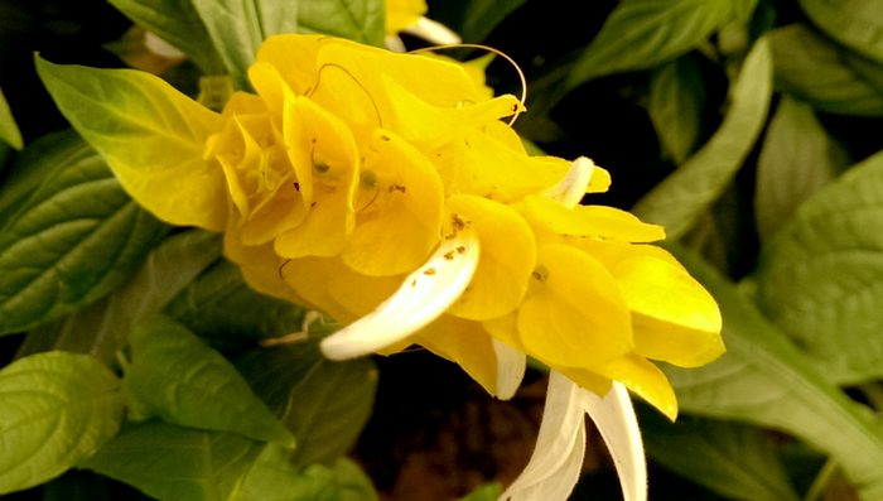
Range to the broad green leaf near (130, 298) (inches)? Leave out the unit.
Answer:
11
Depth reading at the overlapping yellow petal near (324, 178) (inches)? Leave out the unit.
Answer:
8
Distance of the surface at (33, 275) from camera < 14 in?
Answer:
yes
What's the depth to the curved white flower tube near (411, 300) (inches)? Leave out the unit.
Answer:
8
